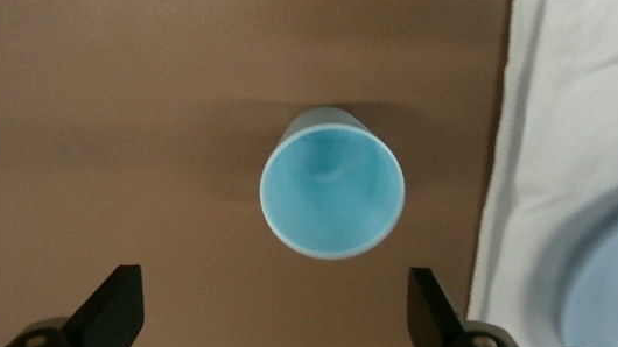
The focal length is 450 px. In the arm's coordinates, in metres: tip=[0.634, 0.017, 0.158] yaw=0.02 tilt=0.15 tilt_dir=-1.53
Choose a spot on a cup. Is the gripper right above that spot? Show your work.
Cup: pixel (331, 178)
Spot straight below the gripper: (286, 168)
Offset right in the picture: about 0.031 m
Offset up in the picture: about -0.015 m
Picture right, in the arm's axes = (cos(yaw), sin(yaw)) = (cos(0.02), sin(0.02)) = (1.000, 0.020)
Picture up, in the arm's axes = (-sin(yaw), cos(yaw)) = (-0.020, 1.000)
Move = offset right * picture right + offset up * picture up = 0.031 * (1.000, 0.020) + (-0.015) * (-0.020, 1.000) = (0.031, -0.014) m
Goal = tip + move = (0.634, 0.017) + (0.031, -0.014) = (0.665, 0.003) m
Distance to move = sqrt(0.031^2 + (-0.014)^2) = 0.034 m
Lined up (within 0.02 m)? 0.034 >= 0.02, so no
